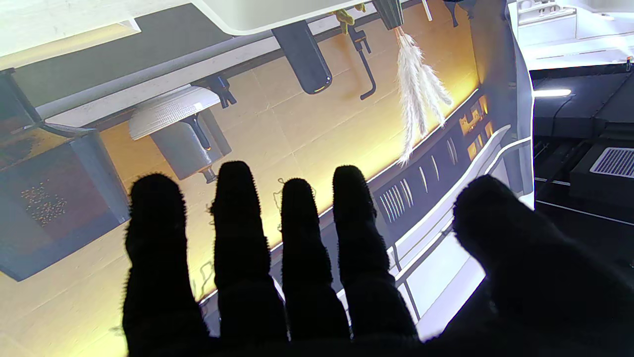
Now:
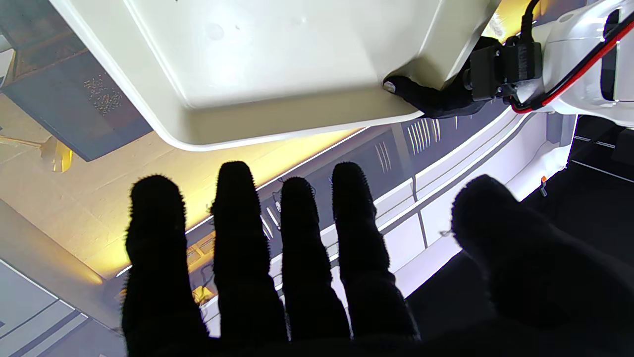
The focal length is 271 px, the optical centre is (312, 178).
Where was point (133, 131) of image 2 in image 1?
[76, 239]
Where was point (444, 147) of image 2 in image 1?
[418, 211]
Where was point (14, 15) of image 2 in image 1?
out of view
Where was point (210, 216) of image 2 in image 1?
hidden
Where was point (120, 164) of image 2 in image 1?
[60, 279]
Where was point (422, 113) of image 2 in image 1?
moved
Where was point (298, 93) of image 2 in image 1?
hidden
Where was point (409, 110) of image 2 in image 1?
moved
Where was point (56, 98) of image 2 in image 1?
out of view
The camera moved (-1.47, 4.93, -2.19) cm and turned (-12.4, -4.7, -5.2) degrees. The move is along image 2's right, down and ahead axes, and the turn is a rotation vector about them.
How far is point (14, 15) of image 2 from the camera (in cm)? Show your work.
In image 1: out of view, so can't triangulate
Depth ≈ 35.2 cm
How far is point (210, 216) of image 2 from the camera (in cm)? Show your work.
In image 1: hidden, so can't triangulate
Depth ≈ 56.9 cm
